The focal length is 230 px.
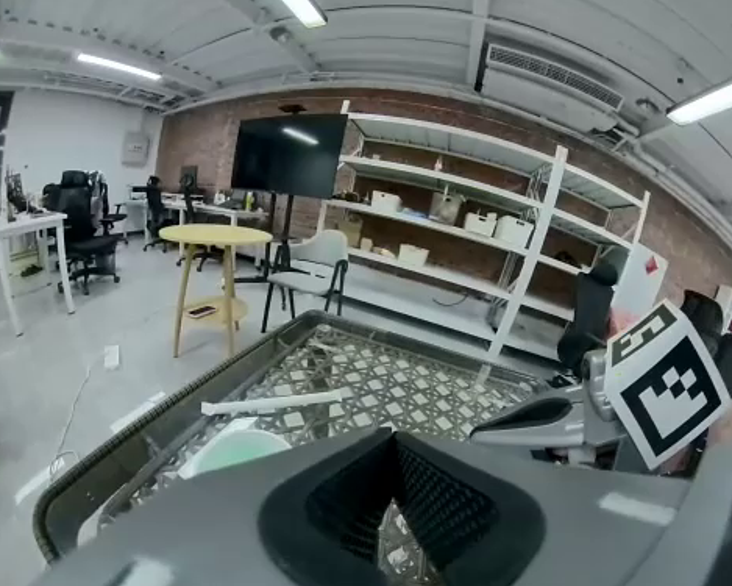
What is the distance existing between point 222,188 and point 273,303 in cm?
255.5

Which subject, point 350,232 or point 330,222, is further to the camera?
point 330,222

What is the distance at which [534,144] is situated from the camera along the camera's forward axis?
2031 mm

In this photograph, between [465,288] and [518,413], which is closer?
[518,413]

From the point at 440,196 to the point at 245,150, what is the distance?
75.61 inches

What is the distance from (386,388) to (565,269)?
7.383 feet

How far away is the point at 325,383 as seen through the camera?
0.370 meters

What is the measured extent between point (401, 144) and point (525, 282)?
6.483 ft

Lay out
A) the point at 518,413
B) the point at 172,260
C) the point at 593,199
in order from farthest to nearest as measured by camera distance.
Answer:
the point at 172,260
the point at 593,199
the point at 518,413

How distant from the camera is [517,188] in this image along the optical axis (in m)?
2.181

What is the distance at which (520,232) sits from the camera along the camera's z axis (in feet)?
5.739

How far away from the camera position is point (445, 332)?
2.350 metres

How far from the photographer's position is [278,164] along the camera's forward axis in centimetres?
198.8

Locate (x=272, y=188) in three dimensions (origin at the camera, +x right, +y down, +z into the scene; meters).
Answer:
(-0.868, -0.972, 2.066)

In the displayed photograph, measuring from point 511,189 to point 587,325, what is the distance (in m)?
1.625

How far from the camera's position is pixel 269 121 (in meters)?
1.920

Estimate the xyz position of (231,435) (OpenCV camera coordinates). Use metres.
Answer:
(-0.108, 0.108, 0.154)

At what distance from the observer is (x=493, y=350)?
2.033 meters

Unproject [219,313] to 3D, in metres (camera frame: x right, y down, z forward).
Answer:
(-0.829, 0.101, 1.232)

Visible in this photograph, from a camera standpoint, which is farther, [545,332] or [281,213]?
[281,213]

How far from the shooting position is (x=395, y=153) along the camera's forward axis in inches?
99.22

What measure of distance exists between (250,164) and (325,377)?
245.1 centimetres

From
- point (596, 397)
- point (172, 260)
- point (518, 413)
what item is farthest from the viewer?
point (172, 260)
